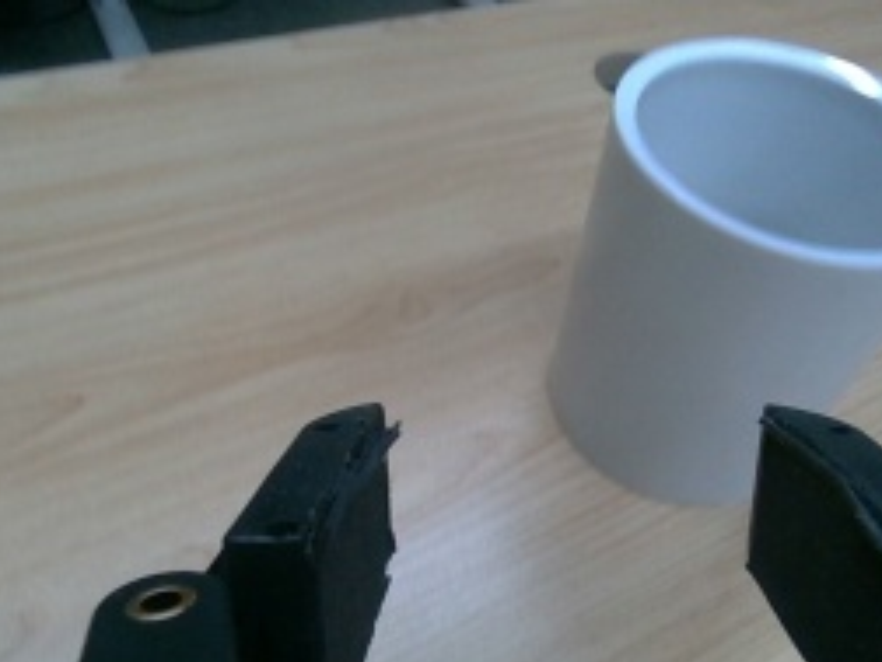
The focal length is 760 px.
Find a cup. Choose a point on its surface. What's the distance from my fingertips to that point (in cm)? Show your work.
Where the fingertips would meet: at (562, 471), depth ≈ 11.4 cm
Cup: at (750, 264), depth ≈ 15.3 cm
Forward = object depth − fingertip depth = 15.3 − 11.4 = 3.9 cm
Right of the fingertips ≈ 4.1 cm
Down from the fingertips ≈ -3.9 cm
Distance = √(forward² + right² + down²) = √(3.9² + 4.1² + (-3.9)²) = 6.9 cm
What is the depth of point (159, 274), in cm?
25.4
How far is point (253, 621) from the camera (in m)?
0.072
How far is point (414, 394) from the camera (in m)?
0.237
